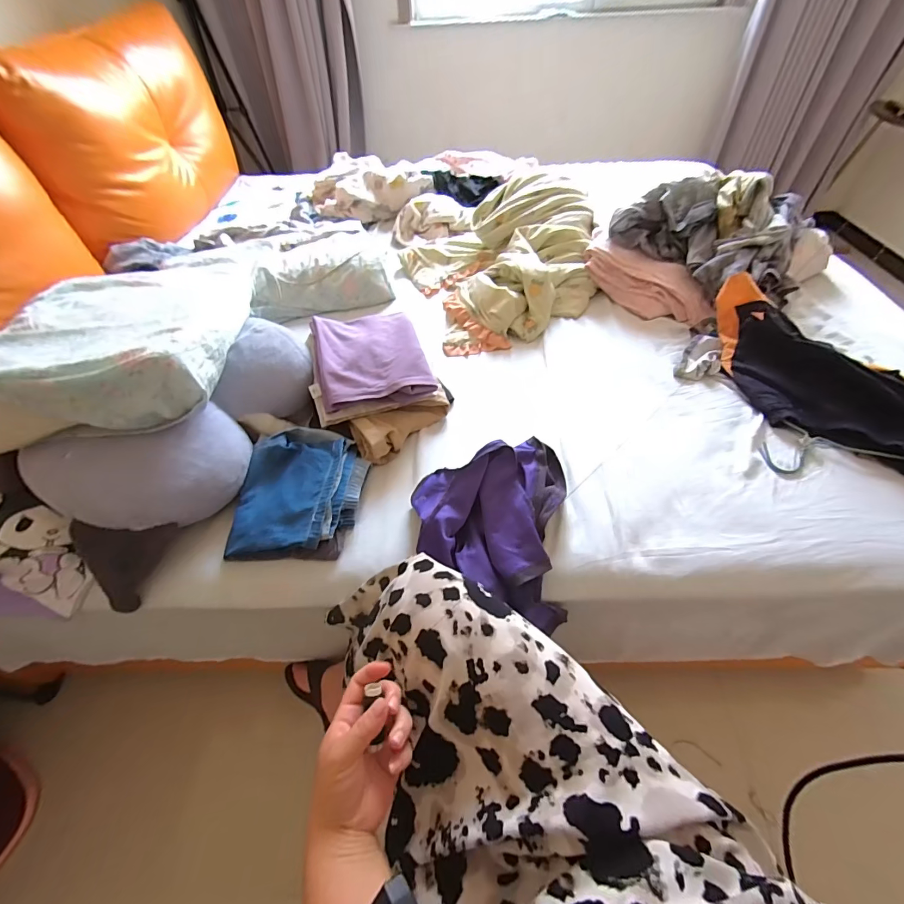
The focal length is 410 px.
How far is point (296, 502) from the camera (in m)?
0.63
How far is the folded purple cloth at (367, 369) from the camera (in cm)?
77.8
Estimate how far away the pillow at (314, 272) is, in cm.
109.6
